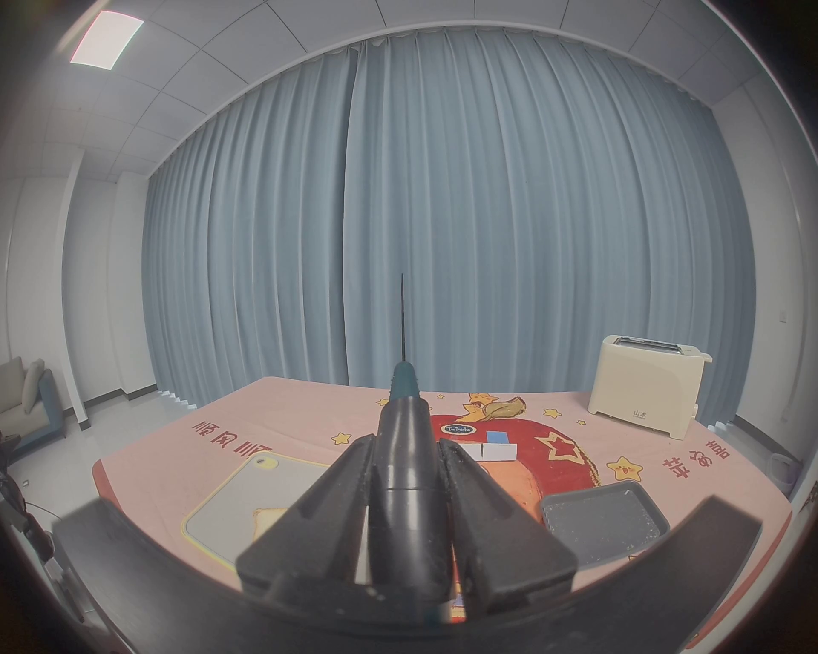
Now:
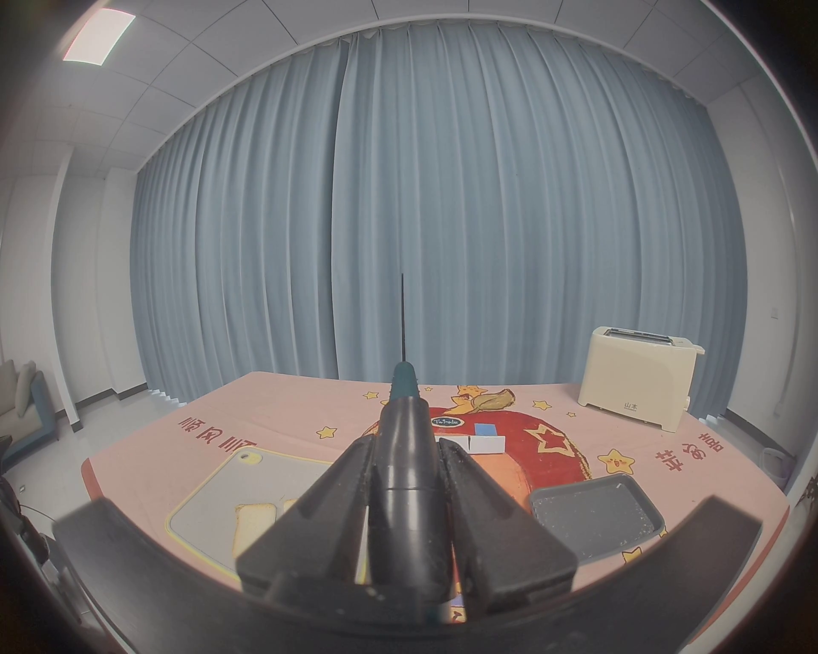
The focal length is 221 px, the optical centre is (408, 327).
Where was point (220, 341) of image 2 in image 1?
[231, 345]
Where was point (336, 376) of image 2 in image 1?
[347, 382]
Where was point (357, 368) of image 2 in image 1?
[367, 374]
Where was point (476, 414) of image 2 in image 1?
[488, 422]
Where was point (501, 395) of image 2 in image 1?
[512, 403]
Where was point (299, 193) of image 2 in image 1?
[311, 201]
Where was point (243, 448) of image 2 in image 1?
[259, 452]
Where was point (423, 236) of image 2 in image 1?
[434, 244]
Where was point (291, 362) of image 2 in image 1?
[301, 367]
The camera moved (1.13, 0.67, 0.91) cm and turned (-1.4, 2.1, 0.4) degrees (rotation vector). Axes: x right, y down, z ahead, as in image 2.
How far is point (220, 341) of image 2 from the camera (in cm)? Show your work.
Same point in image 1: (231, 345)
Lens distortion: too large to triangulate
Depth ≈ 131.0 cm
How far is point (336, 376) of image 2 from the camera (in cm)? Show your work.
Same point in image 1: (347, 382)
Lens distortion: small
With the camera's turn undone = (347, 382) rotated by (1.4, -2.1, -0.4) degrees = (339, 377)
Disparity in x = 339 - 336 = 3 px, too small to triangulate
Depth ≈ 115.3 cm
